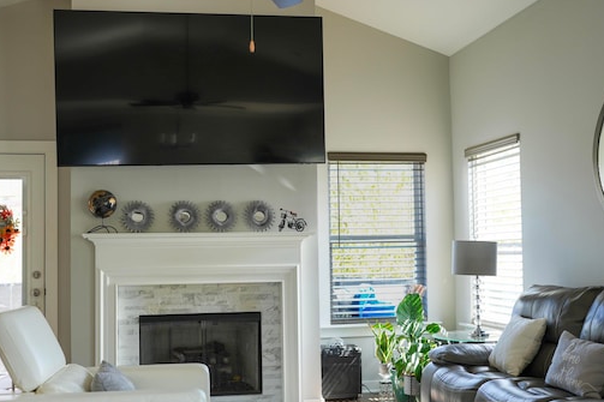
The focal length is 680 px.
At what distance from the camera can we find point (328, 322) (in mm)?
5840

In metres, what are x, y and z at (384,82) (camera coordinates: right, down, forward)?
(0.74, -1.06, 6.11)

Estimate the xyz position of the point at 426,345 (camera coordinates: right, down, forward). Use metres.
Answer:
(0.96, 1.11, 5.22)

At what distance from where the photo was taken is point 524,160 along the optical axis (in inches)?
197

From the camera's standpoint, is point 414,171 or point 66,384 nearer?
point 66,384

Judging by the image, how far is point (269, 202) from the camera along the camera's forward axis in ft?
17.1

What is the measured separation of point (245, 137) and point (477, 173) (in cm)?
207

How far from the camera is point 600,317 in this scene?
138 inches

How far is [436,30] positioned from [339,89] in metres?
0.96

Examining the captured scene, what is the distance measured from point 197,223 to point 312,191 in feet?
3.01

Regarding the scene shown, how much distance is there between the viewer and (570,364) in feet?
11.0

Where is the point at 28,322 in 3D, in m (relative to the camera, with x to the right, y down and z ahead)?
(-1.27, 0.56, 3.11)

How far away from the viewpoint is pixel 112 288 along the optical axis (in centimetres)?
496

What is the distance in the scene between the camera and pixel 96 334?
194 inches

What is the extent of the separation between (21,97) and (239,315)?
2.51 m

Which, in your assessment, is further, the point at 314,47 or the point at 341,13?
the point at 341,13

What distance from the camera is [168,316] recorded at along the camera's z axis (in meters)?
5.10

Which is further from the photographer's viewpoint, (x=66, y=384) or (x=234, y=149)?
(x=234, y=149)

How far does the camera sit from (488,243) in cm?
481

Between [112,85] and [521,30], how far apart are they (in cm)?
302

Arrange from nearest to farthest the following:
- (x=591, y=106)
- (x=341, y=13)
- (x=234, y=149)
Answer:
(x=591, y=106), (x=234, y=149), (x=341, y=13)

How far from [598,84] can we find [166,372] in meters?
3.06

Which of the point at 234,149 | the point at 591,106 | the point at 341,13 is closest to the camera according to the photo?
the point at 591,106
